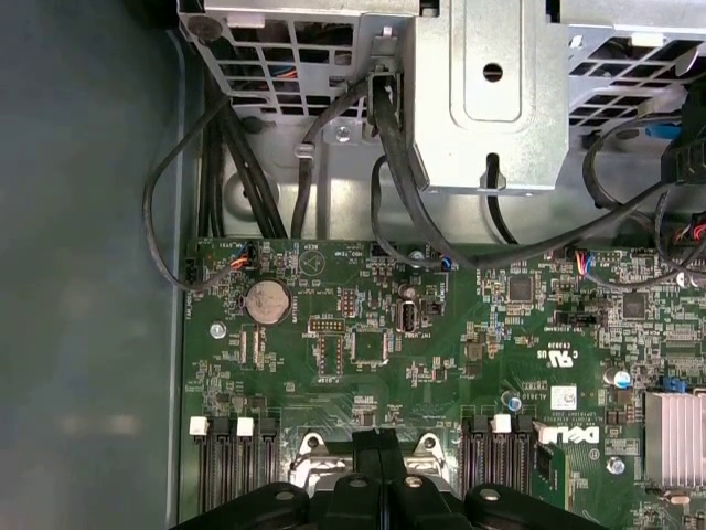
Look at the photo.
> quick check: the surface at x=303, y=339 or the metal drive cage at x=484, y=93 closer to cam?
the metal drive cage at x=484, y=93
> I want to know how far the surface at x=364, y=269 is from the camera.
21.2 cm
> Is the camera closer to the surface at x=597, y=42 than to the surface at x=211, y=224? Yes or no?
yes
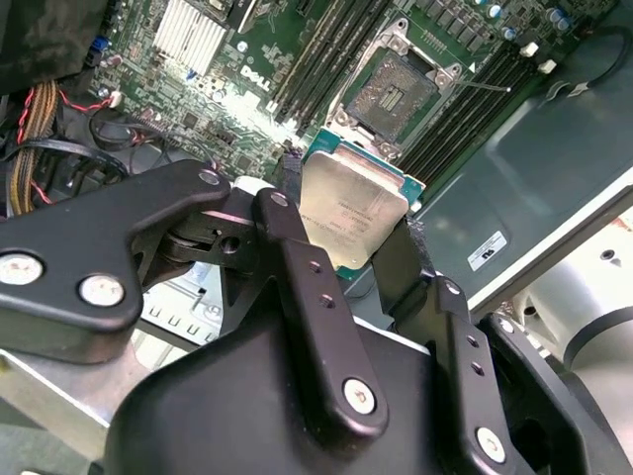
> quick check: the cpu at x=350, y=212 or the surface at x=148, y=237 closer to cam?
the surface at x=148, y=237
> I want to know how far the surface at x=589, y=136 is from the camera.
24.4 cm
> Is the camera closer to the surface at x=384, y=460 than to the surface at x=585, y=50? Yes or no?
yes
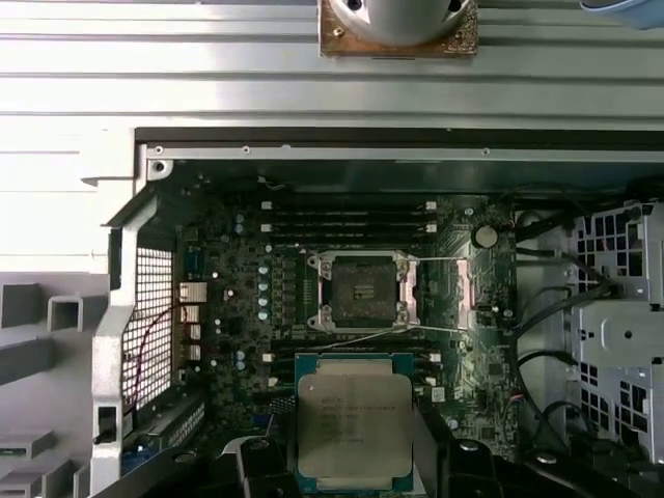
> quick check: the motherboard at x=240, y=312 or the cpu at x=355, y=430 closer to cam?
the cpu
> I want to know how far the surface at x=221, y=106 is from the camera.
40.9 cm
